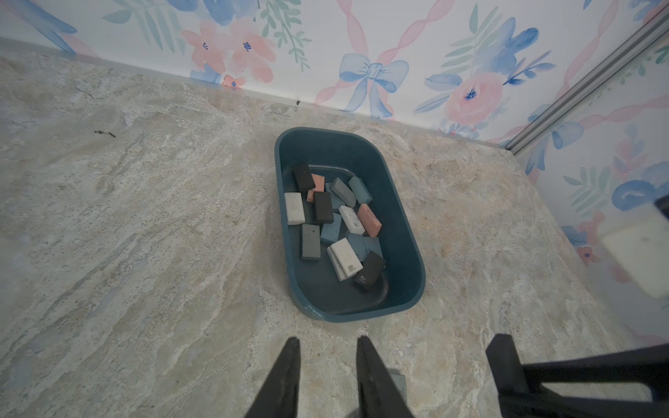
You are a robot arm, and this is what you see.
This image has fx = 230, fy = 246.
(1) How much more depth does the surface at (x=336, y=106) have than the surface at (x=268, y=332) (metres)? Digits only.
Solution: 0.26
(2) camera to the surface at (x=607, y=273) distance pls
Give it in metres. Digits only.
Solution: 0.52
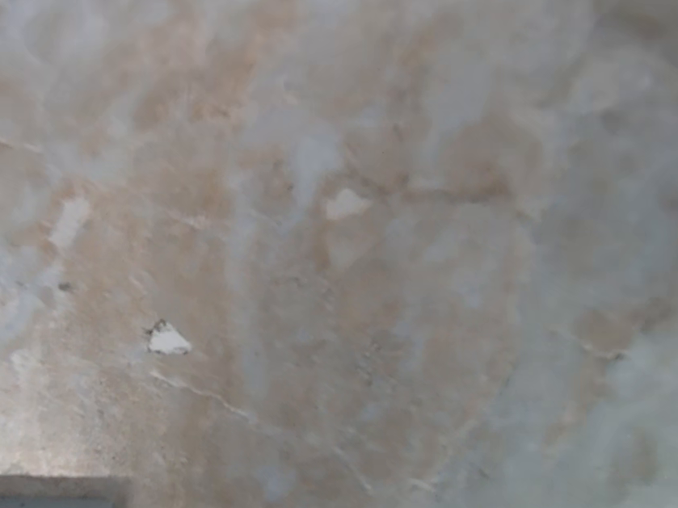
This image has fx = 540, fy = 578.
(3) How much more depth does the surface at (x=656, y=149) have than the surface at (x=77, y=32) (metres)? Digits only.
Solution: 0.03
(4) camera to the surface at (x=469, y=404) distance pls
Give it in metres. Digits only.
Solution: 0.12
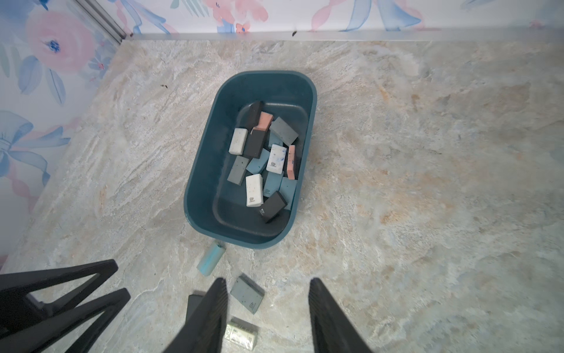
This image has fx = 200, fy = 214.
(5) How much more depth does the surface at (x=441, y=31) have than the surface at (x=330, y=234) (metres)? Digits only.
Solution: 0.05
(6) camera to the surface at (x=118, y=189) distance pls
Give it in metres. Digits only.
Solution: 0.41
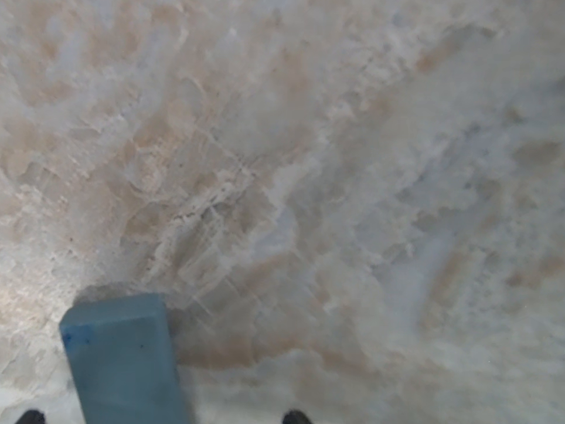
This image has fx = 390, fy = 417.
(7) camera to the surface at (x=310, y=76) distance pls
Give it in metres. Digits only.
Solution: 0.09
